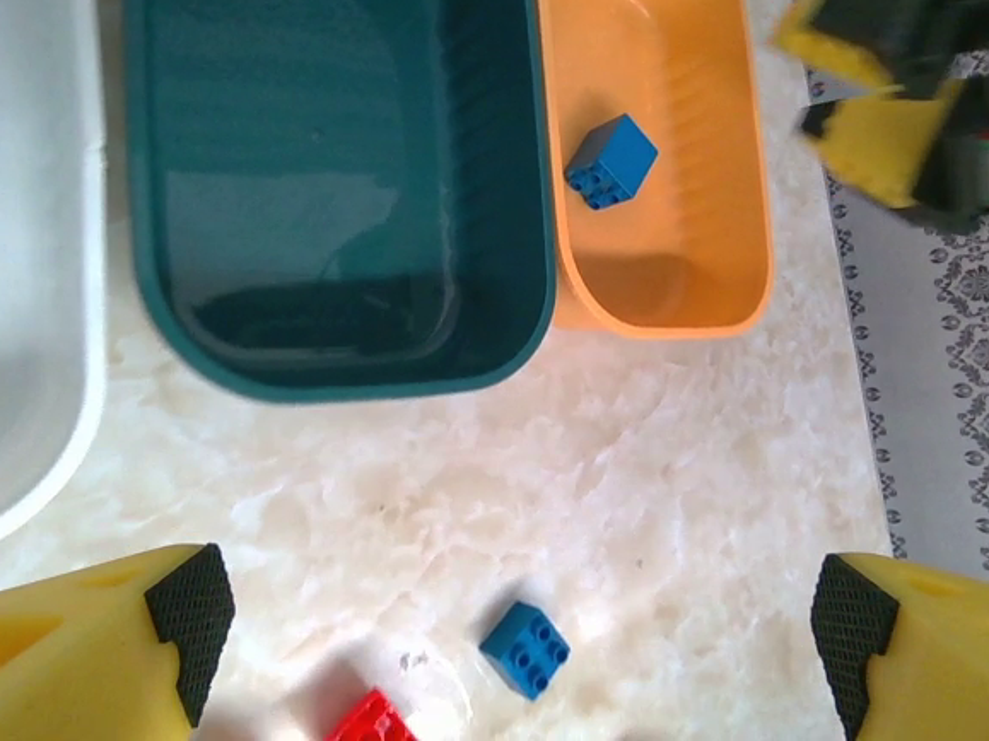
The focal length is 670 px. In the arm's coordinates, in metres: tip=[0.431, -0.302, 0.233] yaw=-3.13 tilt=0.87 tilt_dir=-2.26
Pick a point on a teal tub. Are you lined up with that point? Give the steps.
Teal tub: pixel (325, 163)
Spot straight below the gripper: (188, 496)
Gap right in the image ~ 0.046 m
Gap up in the image ~ 0.148 m
Image right, in the arm's axes = (cos(yaw), sin(yaw)) = (cos(-3.13), sin(-3.13)) = (-1.000, -0.012)
Image up, in the arm's axes = (-sin(yaw), cos(yaw)) = (0.012, -1.000)
Move = gap right * image right + gap up * image up = 0.046 * (-1.000, -0.012) + 0.148 * (0.012, -1.000) = (-0.044, -0.149) m
New position = tip + move = (0.431, -0.302) + (-0.044, -0.149) = (0.387, -0.451) m
Length of the move = sqrt((-0.044)**2 + (-0.149)**2) = 0.155 m
Lined up (within 0.02 m)? 0.155 >= 0.02, so no
